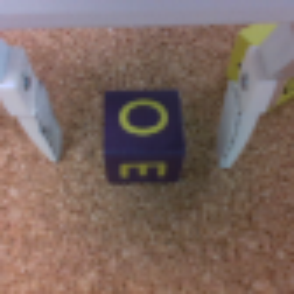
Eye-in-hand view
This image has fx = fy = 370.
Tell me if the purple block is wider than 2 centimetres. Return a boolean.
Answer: True
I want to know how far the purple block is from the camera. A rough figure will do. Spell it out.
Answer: Sixteen centimetres.
